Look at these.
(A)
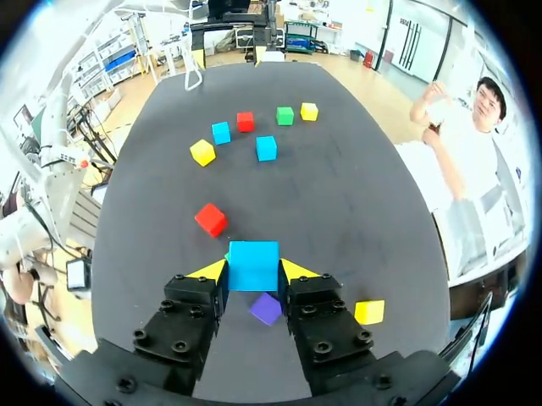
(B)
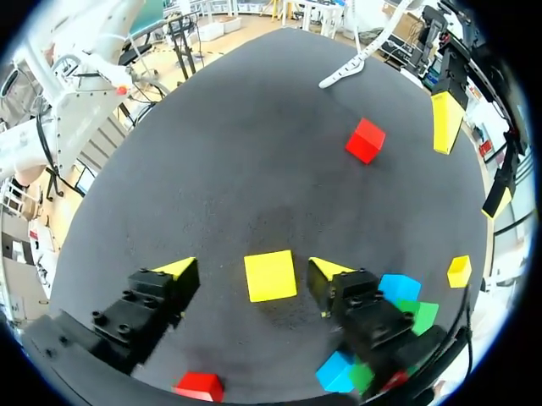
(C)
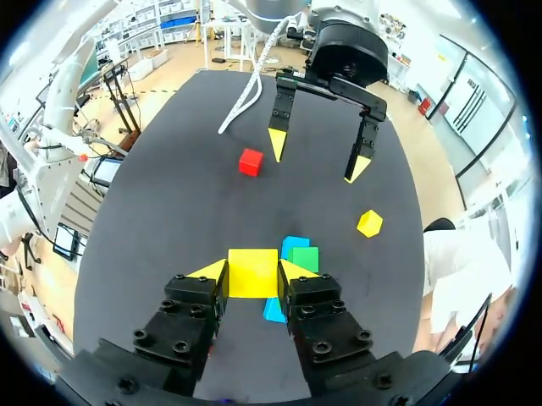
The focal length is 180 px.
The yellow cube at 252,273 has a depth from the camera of 10.8 cm.
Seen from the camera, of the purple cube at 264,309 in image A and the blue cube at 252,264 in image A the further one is the purple cube.
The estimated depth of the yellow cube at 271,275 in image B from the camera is 10.1 cm.
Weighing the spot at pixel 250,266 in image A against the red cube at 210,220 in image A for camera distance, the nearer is the spot at pixel 250,266 in image A.
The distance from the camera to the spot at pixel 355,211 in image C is 28.5 cm.
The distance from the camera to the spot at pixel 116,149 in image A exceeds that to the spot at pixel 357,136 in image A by 111.3 cm.
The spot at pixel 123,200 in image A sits 27.0 cm from the camera.
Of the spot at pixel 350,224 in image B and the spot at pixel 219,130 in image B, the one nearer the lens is the spot at pixel 350,224 in image B.
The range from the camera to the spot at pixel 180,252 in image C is 22.8 cm.
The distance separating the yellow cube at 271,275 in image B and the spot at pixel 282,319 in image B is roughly 5.2 cm.
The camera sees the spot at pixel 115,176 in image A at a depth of 30.1 cm.
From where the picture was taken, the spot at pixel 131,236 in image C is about 22.7 cm away.
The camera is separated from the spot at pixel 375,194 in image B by 15.2 cm.
